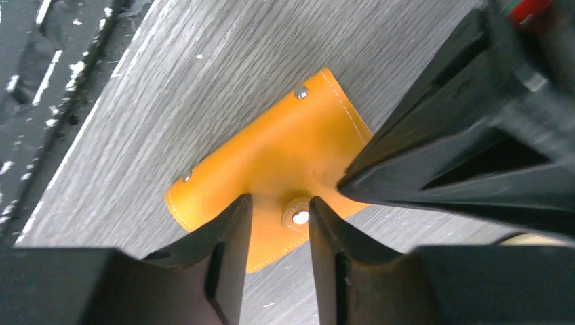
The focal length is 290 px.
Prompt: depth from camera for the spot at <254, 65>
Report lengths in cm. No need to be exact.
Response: That's 13 cm.

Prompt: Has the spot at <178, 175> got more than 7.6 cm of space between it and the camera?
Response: Yes

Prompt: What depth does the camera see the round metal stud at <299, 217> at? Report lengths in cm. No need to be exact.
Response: That's 15 cm.

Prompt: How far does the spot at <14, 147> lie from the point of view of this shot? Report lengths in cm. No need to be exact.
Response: Roughly 14 cm.

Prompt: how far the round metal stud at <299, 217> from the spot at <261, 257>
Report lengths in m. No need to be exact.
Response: Just about 0.04 m.

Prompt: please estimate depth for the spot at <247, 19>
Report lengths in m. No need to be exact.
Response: 0.12 m or so.

